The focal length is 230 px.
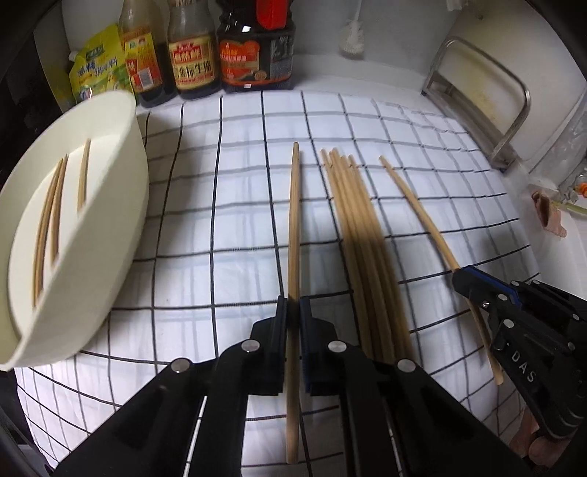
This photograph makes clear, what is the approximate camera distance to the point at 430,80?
0.295m

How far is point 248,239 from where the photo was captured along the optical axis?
0.532 feet

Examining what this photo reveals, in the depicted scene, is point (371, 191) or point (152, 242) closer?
point (152, 242)

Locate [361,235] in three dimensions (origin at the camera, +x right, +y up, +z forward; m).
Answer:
(0.053, 0.008, 0.167)

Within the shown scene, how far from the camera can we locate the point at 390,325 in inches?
5.52

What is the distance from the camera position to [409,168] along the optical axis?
0.210 metres

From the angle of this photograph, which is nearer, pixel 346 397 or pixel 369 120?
pixel 346 397

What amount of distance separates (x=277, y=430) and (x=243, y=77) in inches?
13.71

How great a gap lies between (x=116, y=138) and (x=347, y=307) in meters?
0.191

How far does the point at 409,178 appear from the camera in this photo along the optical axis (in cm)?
20.4

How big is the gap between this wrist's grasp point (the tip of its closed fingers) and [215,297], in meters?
0.053

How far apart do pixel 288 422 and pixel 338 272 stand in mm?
105

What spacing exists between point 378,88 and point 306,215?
1.042ft

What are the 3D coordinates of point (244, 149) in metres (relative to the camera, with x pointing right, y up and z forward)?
(-0.048, 0.095, 0.201)

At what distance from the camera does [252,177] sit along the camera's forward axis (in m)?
0.187

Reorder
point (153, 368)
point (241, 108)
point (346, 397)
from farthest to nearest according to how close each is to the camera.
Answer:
point (241, 108) → point (153, 368) → point (346, 397)

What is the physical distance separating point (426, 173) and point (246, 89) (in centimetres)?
24.0

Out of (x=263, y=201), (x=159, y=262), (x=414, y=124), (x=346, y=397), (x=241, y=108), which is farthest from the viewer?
(x=414, y=124)

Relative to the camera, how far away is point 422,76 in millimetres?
298

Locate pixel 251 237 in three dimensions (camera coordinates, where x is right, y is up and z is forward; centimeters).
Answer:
(-3.0, 0.7, 16.3)

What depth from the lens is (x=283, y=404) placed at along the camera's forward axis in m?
0.116

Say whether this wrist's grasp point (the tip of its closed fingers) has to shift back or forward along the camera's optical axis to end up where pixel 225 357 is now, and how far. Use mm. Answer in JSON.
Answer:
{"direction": "back", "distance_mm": 61}

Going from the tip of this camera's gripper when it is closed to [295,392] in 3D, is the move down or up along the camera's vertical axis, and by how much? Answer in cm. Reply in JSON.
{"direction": "down", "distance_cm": 4.7}

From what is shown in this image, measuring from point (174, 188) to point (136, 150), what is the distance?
0.196ft

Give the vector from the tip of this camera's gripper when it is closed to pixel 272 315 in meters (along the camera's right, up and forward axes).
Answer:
(-0.013, -0.010, 0.011)

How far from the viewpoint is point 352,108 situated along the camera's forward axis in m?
0.226

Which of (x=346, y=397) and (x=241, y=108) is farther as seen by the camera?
(x=241, y=108)
